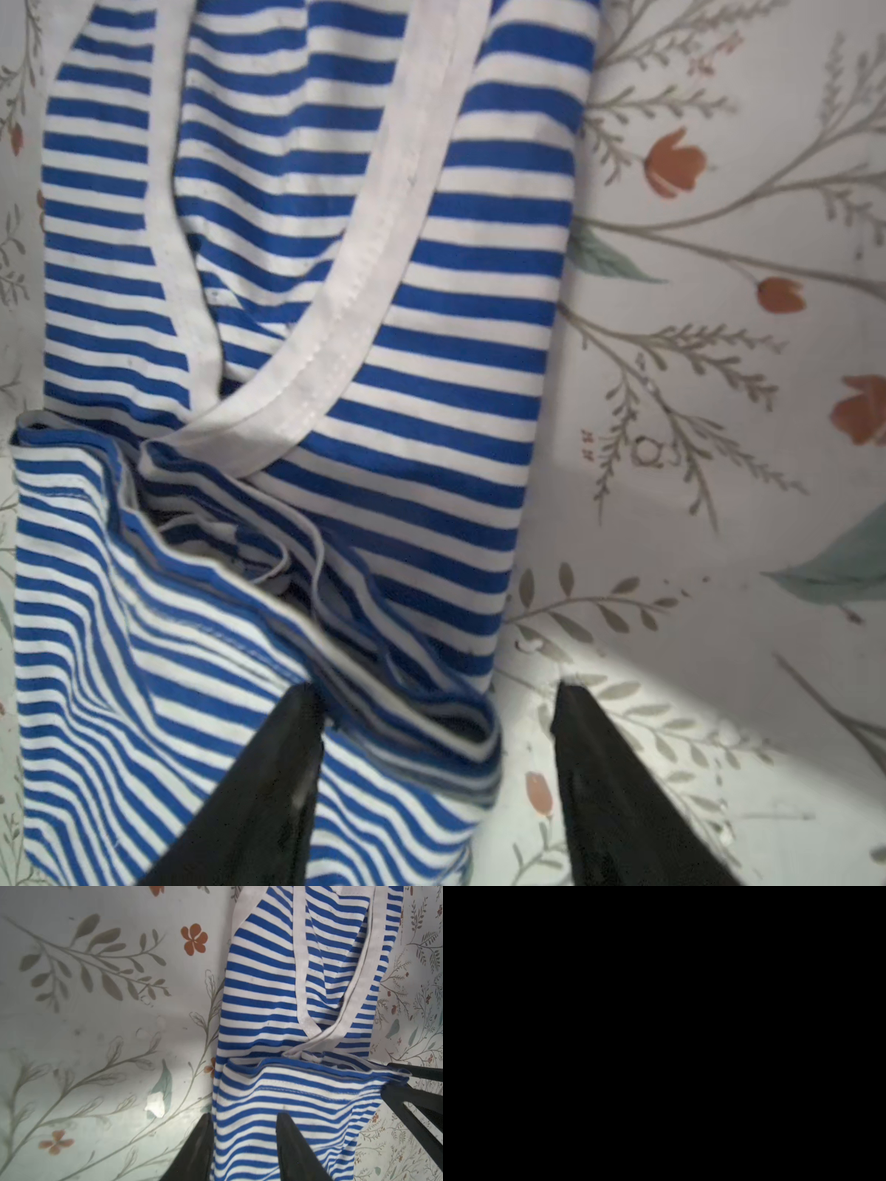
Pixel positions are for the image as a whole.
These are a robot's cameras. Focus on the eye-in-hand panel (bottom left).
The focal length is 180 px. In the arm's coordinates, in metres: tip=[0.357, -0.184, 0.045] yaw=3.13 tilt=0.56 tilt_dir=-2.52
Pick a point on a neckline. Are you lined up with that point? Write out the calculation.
Neckline: at (310, 1037)
Where the gripper would land: (230, 1101)
Error right in the image ~ 0.077 m
Error up in the image ~ 0.027 m
Image right, in the arm's axes = (cos(yaw), sin(yaw)) = (cos(3.13), sin(3.13)) = (-1.000, 0.012)
Image up, in the arm's axes = (-sin(yaw), cos(yaw)) = (-0.012, -1.000)
Move = error right * image right + error up * image up = 0.077 * (-1.000, 0.012) + 0.027 * (-0.012, -1.000) = (-0.077, -0.026) m
Goal = tip + move = (0.357, -0.184) + (-0.077, -0.026) = (0.280, -0.210) m
Distance to move = sqrt((-0.077)**2 + (-0.026)**2) = 0.081 m
Lined up (within 0.02 m)? 0.081 >= 0.02, so no
